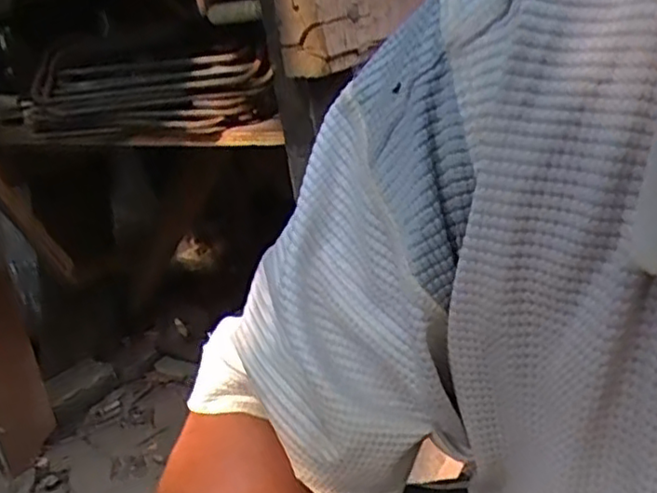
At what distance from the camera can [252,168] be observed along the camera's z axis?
1.11 meters

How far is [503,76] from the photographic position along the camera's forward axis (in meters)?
0.21

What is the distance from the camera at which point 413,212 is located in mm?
242

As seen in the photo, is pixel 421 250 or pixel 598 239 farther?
pixel 421 250

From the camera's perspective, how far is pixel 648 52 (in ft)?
0.62

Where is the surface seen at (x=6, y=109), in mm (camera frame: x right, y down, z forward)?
(-322, -137, 677)

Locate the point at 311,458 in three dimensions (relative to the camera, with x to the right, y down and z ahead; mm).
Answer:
(-7, 89, 285)

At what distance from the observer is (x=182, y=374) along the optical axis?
1041mm

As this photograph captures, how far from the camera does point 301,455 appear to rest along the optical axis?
0.29 m

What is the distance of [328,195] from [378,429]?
98mm

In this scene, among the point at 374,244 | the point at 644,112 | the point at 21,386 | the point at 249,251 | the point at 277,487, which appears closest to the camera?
the point at 644,112

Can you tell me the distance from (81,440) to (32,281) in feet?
0.84

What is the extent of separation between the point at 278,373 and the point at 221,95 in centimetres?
40.8

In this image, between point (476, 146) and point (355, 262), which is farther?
point (355, 262)

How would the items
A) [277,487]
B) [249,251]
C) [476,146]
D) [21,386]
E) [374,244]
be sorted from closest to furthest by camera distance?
1. [476,146]
2. [374,244]
3. [277,487]
4. [21,386]
5. [249,251]

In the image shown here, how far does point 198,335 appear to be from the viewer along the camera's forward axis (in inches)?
44.49

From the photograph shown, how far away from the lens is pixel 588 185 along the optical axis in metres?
0.20

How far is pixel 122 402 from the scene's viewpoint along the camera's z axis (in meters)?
1.01

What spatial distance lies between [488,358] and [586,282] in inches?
2.05

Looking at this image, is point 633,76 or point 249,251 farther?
point 249,251

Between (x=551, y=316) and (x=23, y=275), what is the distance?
0.94 meters

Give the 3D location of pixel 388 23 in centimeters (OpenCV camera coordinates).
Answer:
(4.1, -15.3, 46.5)

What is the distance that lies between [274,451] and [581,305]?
158mm
